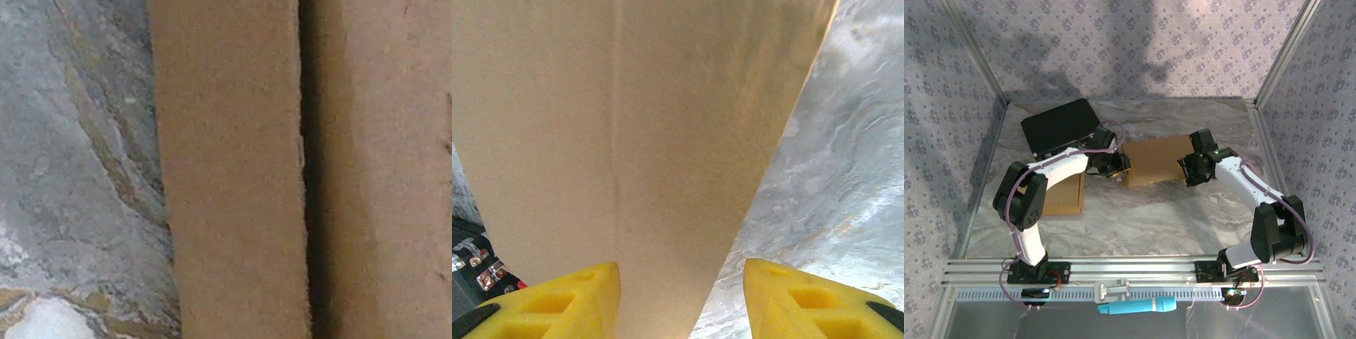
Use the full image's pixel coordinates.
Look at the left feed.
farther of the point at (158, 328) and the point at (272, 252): the point at (158, 328)
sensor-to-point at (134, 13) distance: 5.2 in
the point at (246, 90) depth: 3.9 in
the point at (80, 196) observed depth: 5.3 in
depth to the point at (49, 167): 5.1 in
